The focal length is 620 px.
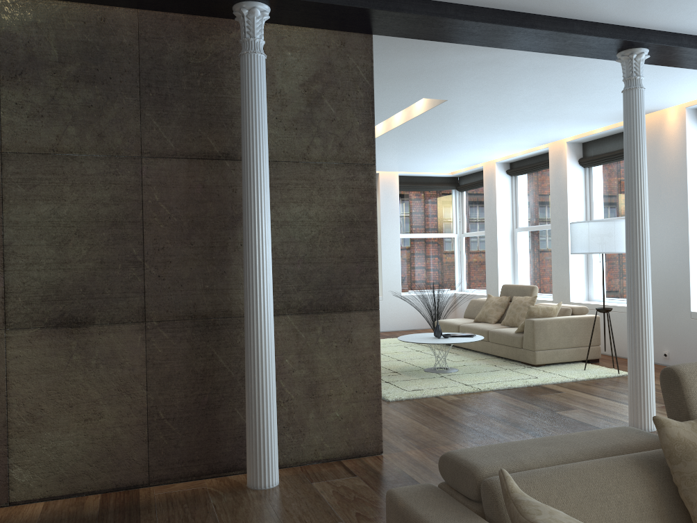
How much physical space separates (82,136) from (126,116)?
0.90ft

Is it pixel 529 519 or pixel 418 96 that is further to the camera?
pixel 418 96

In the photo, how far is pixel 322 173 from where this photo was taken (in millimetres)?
4130

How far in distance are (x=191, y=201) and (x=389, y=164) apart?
23.4 ft

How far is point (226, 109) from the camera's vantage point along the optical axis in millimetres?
3921

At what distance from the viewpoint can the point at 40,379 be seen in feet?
11.7

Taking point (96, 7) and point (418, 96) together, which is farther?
point (418, 96)

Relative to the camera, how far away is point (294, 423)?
405 centimetres

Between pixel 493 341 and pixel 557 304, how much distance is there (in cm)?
101

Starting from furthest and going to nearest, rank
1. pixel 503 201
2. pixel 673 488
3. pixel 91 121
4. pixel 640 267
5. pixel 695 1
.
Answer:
pixel 503 201 > pixel 640 267 > pixel 695 1 > pixel 91 121 > pixel 673 488

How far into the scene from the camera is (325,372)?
4.13 m

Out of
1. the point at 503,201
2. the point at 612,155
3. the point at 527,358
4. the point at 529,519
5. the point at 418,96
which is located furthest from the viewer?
the point at 503,201

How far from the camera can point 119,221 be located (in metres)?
3.70

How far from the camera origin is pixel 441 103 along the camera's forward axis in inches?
258

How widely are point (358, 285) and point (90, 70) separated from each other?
7.00 ft

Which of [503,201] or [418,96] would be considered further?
[503,201]

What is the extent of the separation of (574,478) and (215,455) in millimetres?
2590

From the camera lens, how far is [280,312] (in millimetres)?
4024

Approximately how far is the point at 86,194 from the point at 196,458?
174 cm

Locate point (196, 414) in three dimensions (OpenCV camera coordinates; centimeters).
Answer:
(-95, 95, 384)

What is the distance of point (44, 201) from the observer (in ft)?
11.7

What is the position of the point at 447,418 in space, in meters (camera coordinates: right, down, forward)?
(0.83, 1.32, 5.18)

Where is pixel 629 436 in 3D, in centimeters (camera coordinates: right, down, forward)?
(99, 61, 216)
